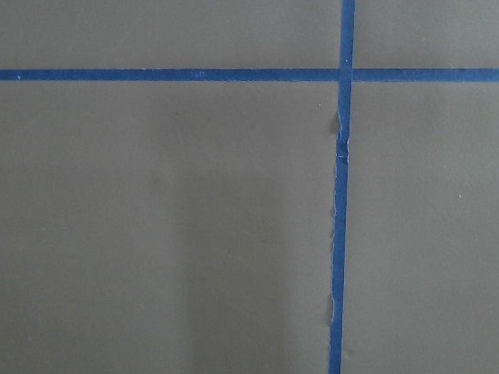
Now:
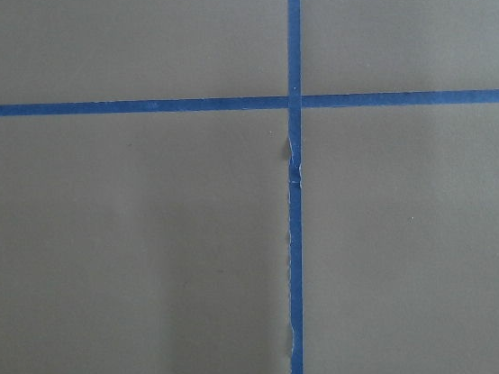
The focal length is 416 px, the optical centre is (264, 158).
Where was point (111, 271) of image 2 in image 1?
[156, 237]
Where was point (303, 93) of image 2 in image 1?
[354, 66]
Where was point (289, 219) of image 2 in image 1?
[335, 193]
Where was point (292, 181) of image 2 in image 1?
[339, 155]
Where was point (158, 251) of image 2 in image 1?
[203, 220]
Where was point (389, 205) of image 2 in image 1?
[437, 182]
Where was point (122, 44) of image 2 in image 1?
[170, 10]
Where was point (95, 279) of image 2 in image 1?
[141, 244]
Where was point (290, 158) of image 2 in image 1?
[338, 132]
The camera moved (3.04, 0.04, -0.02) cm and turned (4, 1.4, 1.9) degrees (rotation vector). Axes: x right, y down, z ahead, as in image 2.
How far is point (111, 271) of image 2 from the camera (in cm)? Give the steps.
Match in image 1: (156, 237)
Lens distortion: small
Without the rotation = (156, 237) rotated by (-4, -1.4, -1.9) degrees = (146, 272)
Disparity in x = 146 - 111 = 35 px
Pixels from centre = 146 - 264 = -118 px
Depth = (focal length * move right - pixels from centre * move ahead) / disparity = (416 * 3.04 - (-118) * (-0.02)) / 35 = (1264.64 - 2.36) / 35 = 1262.28 / 35 = 36.1 cm
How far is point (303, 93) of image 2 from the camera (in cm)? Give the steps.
Match in image 1: (354, 66)
Lens distortion: small
Without the rotation = (354, 66) rotated by (-4, -1.4, -1.9) degrees = (340, 94)
Disparity in x = 340 - 303 = 37 px
Pixels from centre = 340 - 264 = 76 px
Depth = (focal length * move right - pixels from centre * move ahead) / disparity = (416 * 3.04 - 76 * (-0.02)) / 37 = (1264.64 - (-1.52)) / 37 = 1266.16 / 37 = 34.2 cm
